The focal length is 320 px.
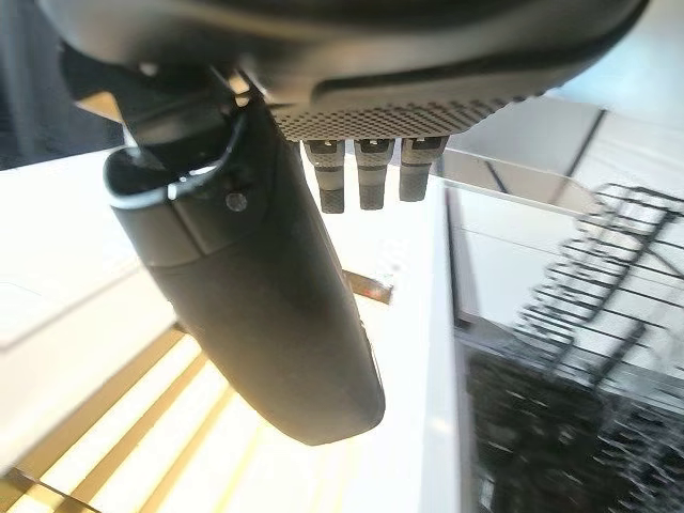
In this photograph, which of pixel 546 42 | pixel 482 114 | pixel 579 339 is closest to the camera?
pixel 546 42

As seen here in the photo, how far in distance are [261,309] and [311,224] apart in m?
0.020

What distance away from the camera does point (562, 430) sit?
480mm

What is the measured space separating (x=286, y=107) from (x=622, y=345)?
58.2 centimetres

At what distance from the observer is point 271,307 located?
0.065m

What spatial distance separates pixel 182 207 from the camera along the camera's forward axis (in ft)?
0.170

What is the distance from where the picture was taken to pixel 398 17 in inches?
1.67

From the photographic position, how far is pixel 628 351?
45.4 centimetres

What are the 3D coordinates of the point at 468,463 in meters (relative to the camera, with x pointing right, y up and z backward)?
(0.132, -0.204, -0.337)

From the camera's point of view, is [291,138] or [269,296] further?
[291,138]

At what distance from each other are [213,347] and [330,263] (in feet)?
0.103

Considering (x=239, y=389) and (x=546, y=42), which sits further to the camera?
(x=239, y=389)

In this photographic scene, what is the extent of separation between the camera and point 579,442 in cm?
47.2

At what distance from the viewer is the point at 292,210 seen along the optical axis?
6.0cm

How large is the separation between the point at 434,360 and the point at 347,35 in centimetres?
45.7

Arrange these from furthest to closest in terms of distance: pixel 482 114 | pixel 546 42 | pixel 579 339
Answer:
1. pixel 579 339
2. pixel 482 114
3. pixel 546 42

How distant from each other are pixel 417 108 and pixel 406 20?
0.027m

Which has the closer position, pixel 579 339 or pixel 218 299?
pixel 218 299

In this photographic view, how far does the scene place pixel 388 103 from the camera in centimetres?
6.1

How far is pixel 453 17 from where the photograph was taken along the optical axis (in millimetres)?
43

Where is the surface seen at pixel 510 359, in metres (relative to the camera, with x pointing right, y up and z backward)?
(0.279, -0.153, -0.536)

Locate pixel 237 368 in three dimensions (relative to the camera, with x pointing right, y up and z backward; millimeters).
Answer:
(-24, -23, -73)

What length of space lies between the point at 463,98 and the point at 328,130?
1.41 inches
